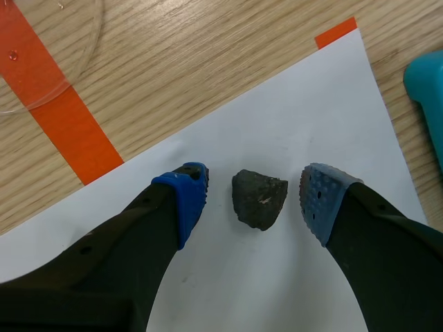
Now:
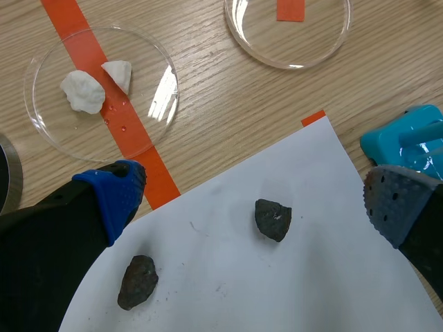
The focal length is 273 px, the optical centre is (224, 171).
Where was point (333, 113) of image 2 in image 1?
[370, 24]
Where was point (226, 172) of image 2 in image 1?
[192, 126]
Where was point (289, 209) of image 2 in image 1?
[284, 183]
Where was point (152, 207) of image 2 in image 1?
[83, 182]
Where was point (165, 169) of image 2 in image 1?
[94, 123]
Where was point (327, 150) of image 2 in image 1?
[350, 88]
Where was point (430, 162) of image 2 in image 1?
out of view
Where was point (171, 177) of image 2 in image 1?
[106, 136]
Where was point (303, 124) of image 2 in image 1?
[318, 45]
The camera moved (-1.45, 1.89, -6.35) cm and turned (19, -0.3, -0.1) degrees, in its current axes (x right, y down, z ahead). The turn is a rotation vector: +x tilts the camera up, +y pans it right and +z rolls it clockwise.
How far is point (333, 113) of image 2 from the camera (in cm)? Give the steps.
Same point in image 1: (370, 24)
Lens distortion: small
With the camera's turn undone = (370, 24) rotated by (-19, 0.3, 0.1) degrees = (356, 126)
Shift in x = 356 - 333 = 23 px
Pixels from centre = 356 - 224 = 132 px
Depth = (focal length * move right - pixels from centre * move ahead) / shift = (273 * (-1.45) - 132 * (-6.35)) / 23 = (-395.85 - (-838.2)) / 23 = 442.35 / 23 = 19.2 cm
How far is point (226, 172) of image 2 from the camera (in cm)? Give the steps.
Same point in image 1: (192, 126)
Lens distortion: small
With the camera's turn undone = (192, 126) rotated by (-19, 0.3, 0.1) degrees = (193, 217)
Shift in y = 217 - 172 = 45 px
Pixels from centre = 217 - 171 = 46 px
Depth = (focal length * move down - pixels from centre * move ahead) / shift = (273 * 1.89 - 46 * (-6.35)) / 45 = (515.97 - (-292.1)) / 45 = 808.07 / 45 = 18.0 cm
